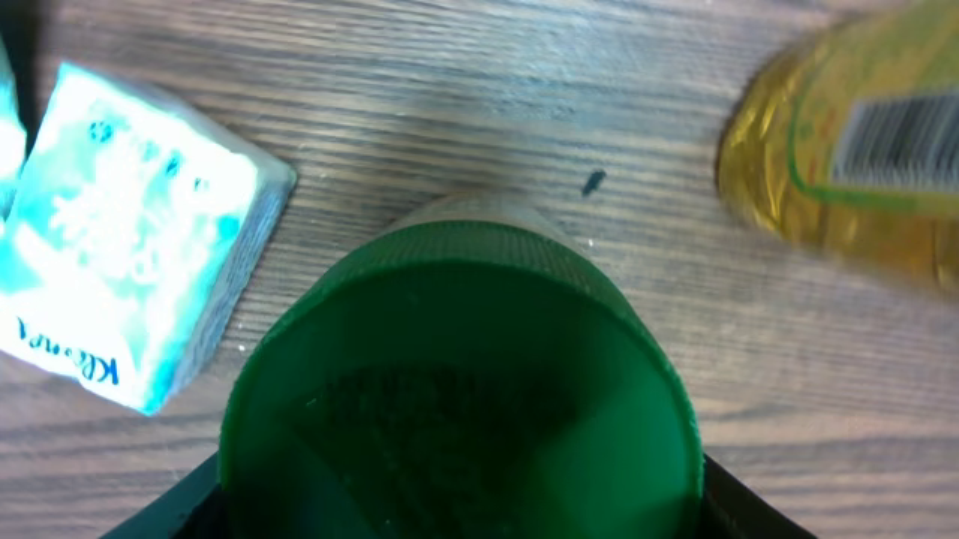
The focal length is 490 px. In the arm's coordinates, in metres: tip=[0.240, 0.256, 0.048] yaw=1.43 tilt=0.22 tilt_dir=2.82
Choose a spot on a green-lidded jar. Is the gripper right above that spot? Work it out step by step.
Green-lidded jar: pixel (460, 409)
Spot straight below the gripper: (468, 341)
Offset right in the picture ≈ -0.002 m
Offset up in the picture ≈ 0.023 m, after correcting for the viewing angle (in raw pixels, the point is below the landing spot)
Picture right, in the arm's axes = (cos(yaw), sin(yaw)) = (cos(1.43), sin(1.43)) = (0.140, 0.990)
Picture up, in the arm's axes = (-sin(yaw), cos(yaw)) = (-0.990, 0.140)
Move = offset right * picture right + offset up * picture up = -0.002 * (0.140, 0.990) + 0.023 * (-0.990, 0.140) = (-0.023, 0.001) m
Goal = tip + move = (0.240, 0.256) + (-0.023, 0.001) = (0.217, 0.257) m
Distance to move = sqrt((-0.023)^2 + 0.001^2) = 0.023 m
Lined up (within 0.02 m)? 0.023 >= 0.02, so no
